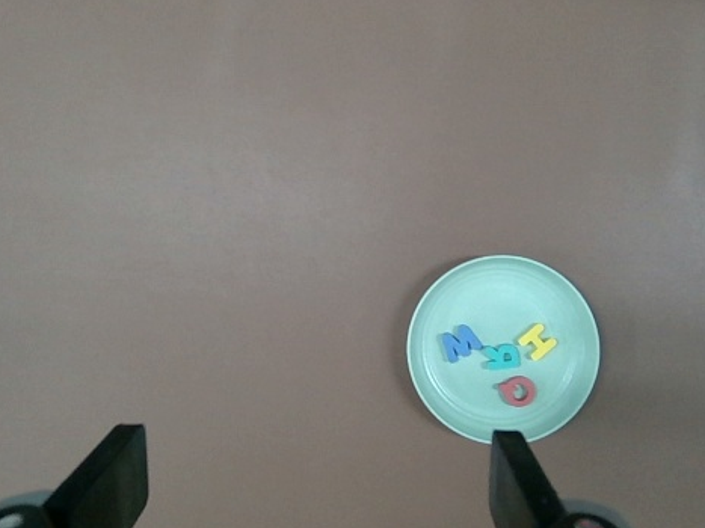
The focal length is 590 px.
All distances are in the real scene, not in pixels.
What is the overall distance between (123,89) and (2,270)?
25.7 cm

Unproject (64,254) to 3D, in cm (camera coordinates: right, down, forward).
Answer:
(-33.7, -1.2, 68.2)

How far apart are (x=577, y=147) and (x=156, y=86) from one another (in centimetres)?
48.1

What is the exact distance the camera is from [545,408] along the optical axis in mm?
629

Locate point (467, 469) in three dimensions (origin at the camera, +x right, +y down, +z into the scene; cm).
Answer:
(12.6, 22.5, 64.9)

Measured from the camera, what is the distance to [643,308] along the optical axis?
0.629 meters

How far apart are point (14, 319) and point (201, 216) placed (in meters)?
0.256

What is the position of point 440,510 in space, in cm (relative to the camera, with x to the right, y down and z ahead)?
(9.6, 27.1, 65.2)

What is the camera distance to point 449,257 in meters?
0.646

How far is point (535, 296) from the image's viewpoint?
634 millimetres

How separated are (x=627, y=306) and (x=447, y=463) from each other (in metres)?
0.260

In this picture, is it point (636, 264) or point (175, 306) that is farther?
point (175, 306)

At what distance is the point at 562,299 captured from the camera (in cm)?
62.4

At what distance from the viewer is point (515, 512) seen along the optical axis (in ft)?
0.419

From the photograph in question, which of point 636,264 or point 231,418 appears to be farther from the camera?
point 231,418

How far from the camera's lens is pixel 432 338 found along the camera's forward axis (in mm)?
643

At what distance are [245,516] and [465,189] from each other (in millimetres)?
443

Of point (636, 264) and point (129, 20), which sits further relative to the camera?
point (129, 20)

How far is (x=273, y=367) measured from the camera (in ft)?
2.179

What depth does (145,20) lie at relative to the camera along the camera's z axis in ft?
2.196

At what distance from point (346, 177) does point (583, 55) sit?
293 millimetres
